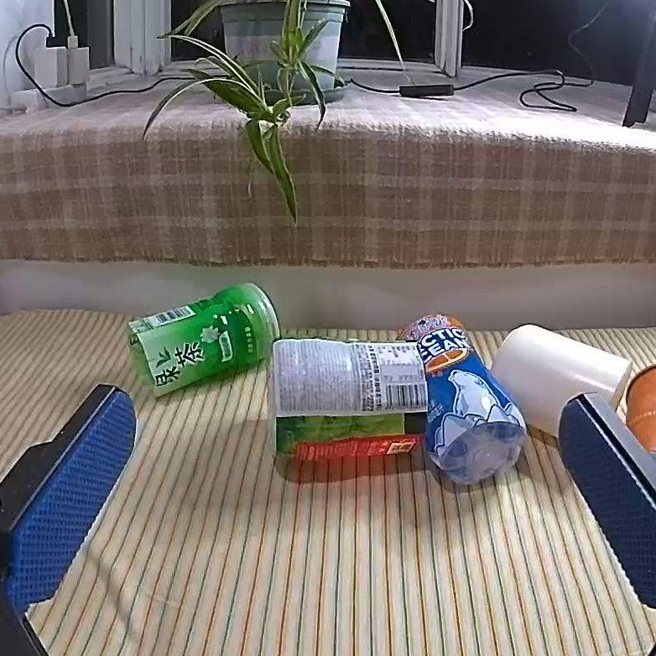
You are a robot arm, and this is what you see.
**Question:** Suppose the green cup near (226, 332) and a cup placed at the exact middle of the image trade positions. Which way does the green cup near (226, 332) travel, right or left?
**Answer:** right

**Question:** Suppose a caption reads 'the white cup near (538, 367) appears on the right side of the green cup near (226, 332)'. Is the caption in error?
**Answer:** no

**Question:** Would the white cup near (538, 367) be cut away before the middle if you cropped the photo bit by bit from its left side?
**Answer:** no

